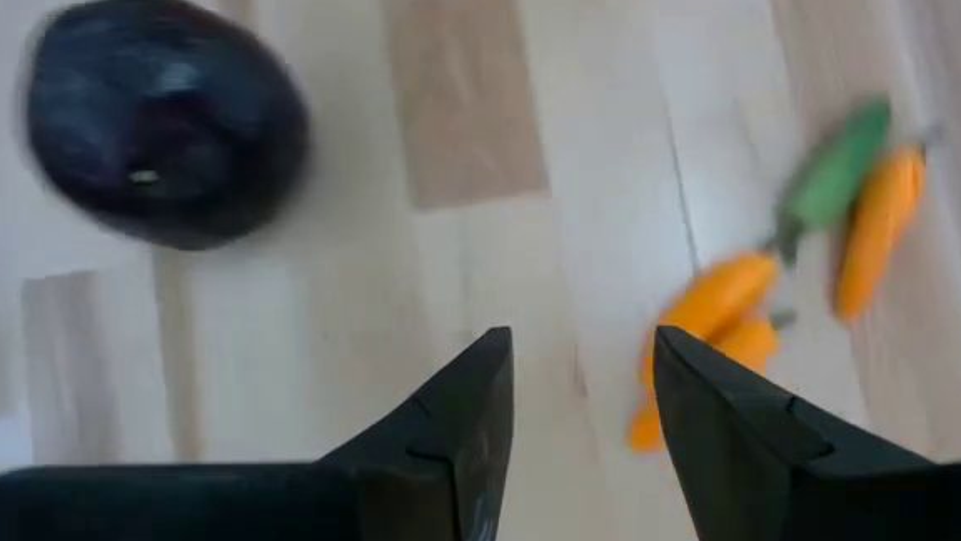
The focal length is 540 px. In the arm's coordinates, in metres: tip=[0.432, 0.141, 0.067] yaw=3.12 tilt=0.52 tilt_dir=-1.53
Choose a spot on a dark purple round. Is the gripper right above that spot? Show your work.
Dark purple round: pixel (167, 112)
Spot straight below the gripper: (571, 351)
Error right in the picture ≈ -0.098 m
Error up in the picture ≈ 0.056 m
Picture right, in the arm's axes = (cos(yaw), sin(yaw)) = (cos(3.12), sin(3.12)) = (-1.000, 0.022)
Picture up, in the arm's axes = (-sin(yaw), cos(yaw)) = (-0.022, -1.000)
Move = error right * picture right + error up * picture up = -0.098 * (-1.000, 0.022) + 0.056 * (-0.022, -1.000) = (0.097, -0.058) m
Target = tip + move = (0.432, 0.141) + (0.097, -0.058) = (0.529, 0.083) m
Length of the move = sqrt(0.097^2 + (-0.058)^2) = 0.113 m
Lined up (within 0.02 m)? 0.113 >= 0.02, so no
